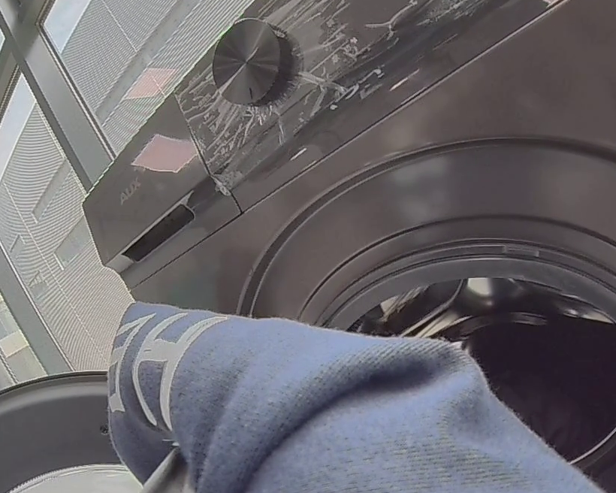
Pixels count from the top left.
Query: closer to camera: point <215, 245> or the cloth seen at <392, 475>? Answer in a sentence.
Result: Of the cloth seen at <392, 475> and point <215, 245>, the one nearer the lens is the cloth seen at <392, 475>.
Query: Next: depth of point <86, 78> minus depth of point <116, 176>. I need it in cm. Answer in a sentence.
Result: The front-to-back separation from point <116, 176> back to point <86, 78> is 99.1 cm.
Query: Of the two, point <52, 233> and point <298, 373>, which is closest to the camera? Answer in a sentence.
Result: Depth-wise, of point <52, 233> and point <298, 373>, the nearer is point <298, 373>.
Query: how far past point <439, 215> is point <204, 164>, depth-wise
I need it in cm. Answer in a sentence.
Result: The distance from the camera to point <204, 164> exceeds that to point <439, 215> by 4.1 cm.
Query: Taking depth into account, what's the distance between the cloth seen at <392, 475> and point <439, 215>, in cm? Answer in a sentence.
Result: The vector from the cloth seen at <392, 475> to point <439, 215> has a length of 21.8 cm.
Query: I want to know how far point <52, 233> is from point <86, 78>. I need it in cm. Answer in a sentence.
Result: The distance from point <52, 233> to point <86, 78> is 91.3 cm.
